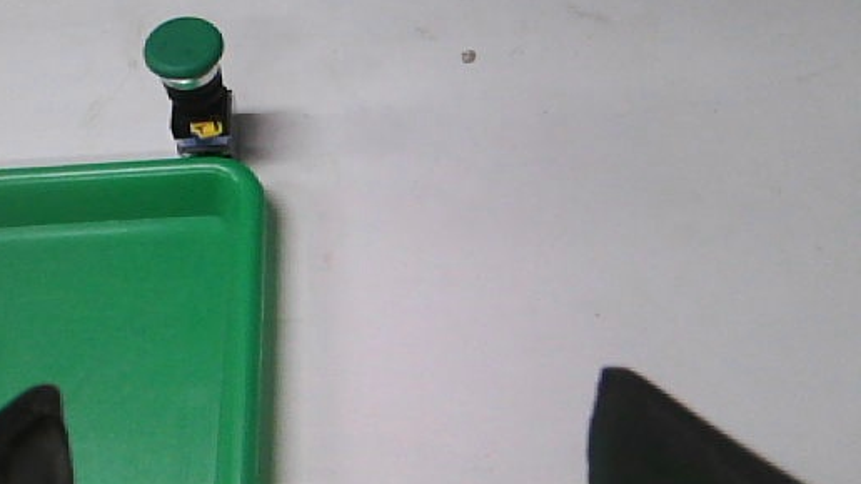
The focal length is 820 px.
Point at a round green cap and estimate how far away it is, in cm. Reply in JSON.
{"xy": [184, 49], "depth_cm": 38.4}
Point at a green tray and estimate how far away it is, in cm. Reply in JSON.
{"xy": [105, 282], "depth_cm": 40.8}
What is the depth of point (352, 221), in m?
0.42
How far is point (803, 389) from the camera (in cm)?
35.4
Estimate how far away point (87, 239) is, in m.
0.42
